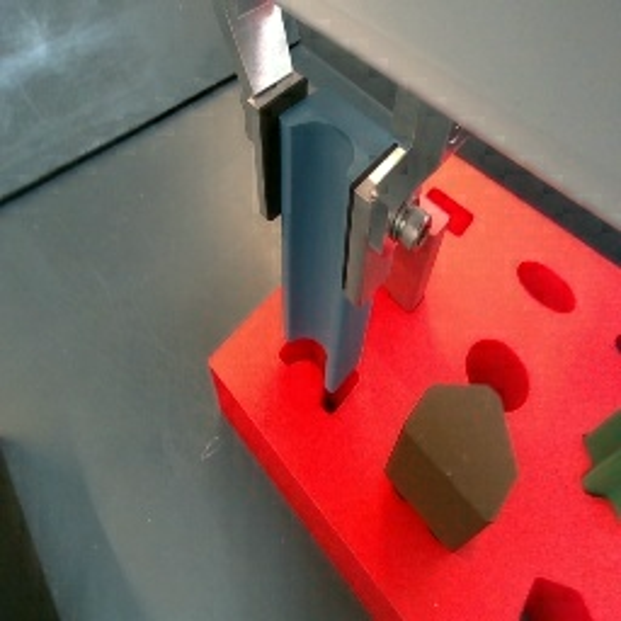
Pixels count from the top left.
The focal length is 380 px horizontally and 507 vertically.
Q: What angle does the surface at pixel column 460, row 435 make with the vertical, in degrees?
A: 89
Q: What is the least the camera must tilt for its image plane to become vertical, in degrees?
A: 54
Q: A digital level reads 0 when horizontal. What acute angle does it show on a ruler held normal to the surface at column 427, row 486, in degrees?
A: 0
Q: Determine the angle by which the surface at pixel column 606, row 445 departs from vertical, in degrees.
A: 1
